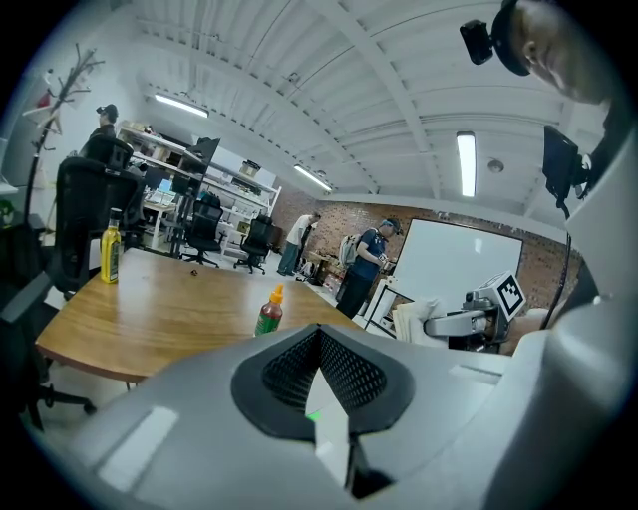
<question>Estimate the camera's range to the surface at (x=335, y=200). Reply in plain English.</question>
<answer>Seen from the camera, the surface at (x=335, y=200) lies at a depth of 4.58 metres.</answer>
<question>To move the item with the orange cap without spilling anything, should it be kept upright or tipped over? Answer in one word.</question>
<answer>Upright</answer>
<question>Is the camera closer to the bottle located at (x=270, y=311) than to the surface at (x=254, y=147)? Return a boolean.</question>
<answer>True</answer>
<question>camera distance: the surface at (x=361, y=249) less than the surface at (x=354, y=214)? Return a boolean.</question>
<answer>True</answer>
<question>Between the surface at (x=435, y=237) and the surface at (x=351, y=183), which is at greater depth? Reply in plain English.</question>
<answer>Between the surface at (x=435, y=237) and the surface at (x=351, y=183), the greater distance from the camera belongs to the surface at (x=351, y=183).</answer>
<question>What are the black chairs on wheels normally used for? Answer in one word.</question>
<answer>Sitting</answer>
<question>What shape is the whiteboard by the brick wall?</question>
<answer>The whiteboard is rectangular.</answer>
